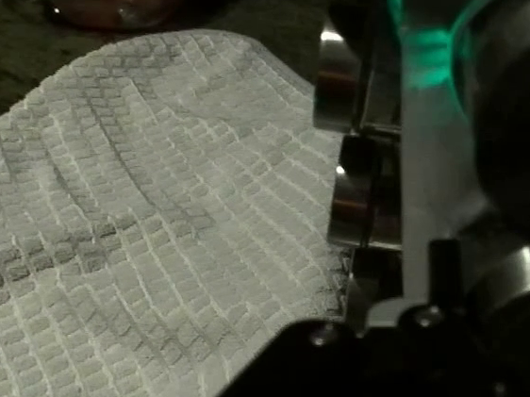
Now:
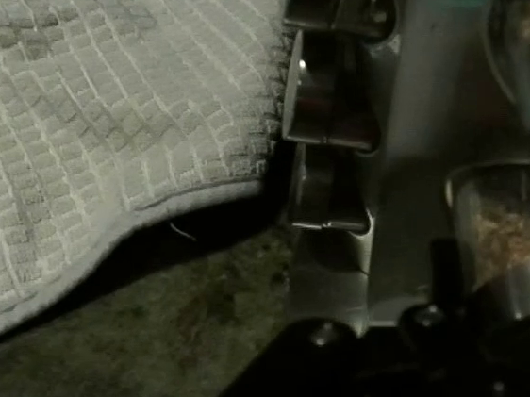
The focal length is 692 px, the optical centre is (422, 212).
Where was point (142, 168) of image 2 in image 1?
[199, 383]
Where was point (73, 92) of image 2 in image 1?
[128, 304]
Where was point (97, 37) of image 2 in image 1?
[154, 242]
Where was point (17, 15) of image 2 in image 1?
[76, 229]
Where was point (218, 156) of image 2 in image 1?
hidden
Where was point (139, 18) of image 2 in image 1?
[196, 218]
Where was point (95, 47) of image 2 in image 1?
[152, 253]
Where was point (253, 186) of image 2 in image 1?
hidden
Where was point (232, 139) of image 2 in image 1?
hidden
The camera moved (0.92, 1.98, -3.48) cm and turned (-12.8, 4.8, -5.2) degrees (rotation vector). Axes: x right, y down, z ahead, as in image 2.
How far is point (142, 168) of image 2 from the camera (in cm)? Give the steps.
In image 1: (199, 383)
Lens distortion: small
Corrected for the turn = (199, 383) rotated by (12.8, -4.8, 5.2) degrees = (132, 205)
Parallax in y = 205 − 168 = 37 px
Pixels from centre = 205 − 212 = -7 px
Depth = (focal length × move down − pixels from centre × move ahead) ÷ parallax = (692 × 1.98 − (-7) × (-3.48)) ÷ 37 = (1370.16 − 24.36) ÷ 37 = 1345.8 ÷ 37 = 36.4 cm
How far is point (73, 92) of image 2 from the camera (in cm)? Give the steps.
In image 1: (128, 304)
Lens distortion: small
Corrected for the turn = (128, 304) rotated by (12.8, -4.8, 5.2) degrees = (57, 119)
Parallax in y = 119 − 92 = 27 px
Pixels from centre = 119 − 212 = -93 px
Depth = (focal length × move down − pixels from centre × move ahead) ÷ parallax = (692 × 1.98 − (-93) × (-3.48)) ÷ 27 = (1370.16 − 323.64) ÷ 27 = 1046.52 ÷ 27 = 38.8 cm
